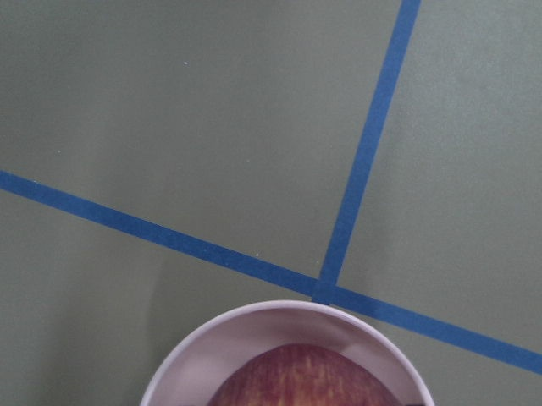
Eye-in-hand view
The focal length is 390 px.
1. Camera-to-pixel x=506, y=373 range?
I'd say 202 mm.
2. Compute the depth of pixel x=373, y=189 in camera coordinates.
211 mm, roughly.
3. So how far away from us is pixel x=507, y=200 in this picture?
Maybe 207 mm.
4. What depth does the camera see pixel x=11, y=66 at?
Its depth is about 225 mm.
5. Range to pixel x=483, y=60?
About 212 mm.
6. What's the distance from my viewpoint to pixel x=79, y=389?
Roughly 211 mm from the viewpoint.
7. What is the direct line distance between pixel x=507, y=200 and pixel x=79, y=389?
About 250 mm.
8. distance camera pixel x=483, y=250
I'd estimate 206 mm.
